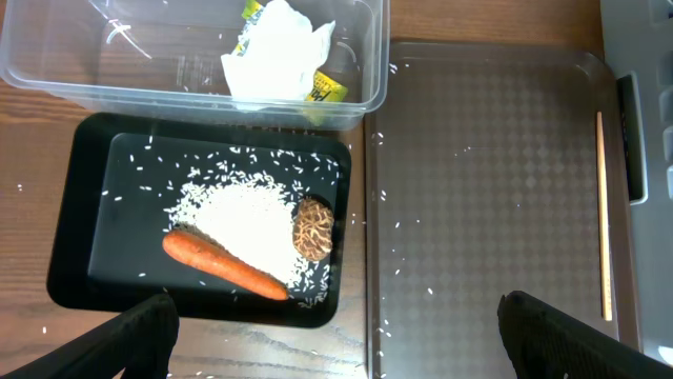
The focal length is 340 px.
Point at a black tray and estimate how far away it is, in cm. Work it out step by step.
Position in the image: (110, 231)
Endpoints: (61, 208), (343, 235)
Size in the image = sqrt((343 - 61)**2 + (235 - 208)**2) = 283 px
Physical size ~ 27.8 cm
Depth = focal length * physical size / size in the image = 340 * 27.8 / 283 = 33.4 cm
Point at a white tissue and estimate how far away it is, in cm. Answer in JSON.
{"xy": [269, 74], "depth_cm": 34.2}
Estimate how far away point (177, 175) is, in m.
0.37
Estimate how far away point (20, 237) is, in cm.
35.2
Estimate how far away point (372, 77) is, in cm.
30.9
